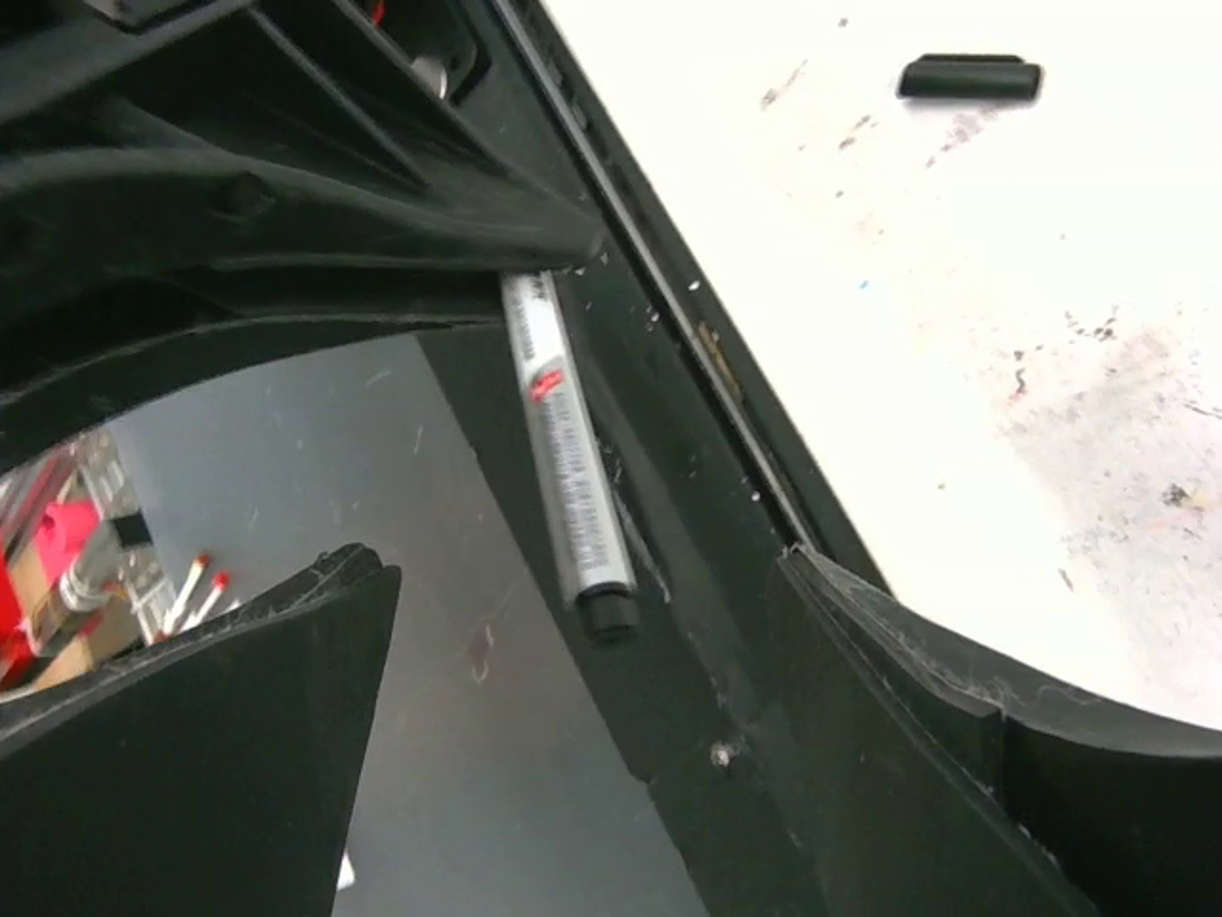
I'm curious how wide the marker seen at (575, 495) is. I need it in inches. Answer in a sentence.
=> That'd be about 0.4 inches.
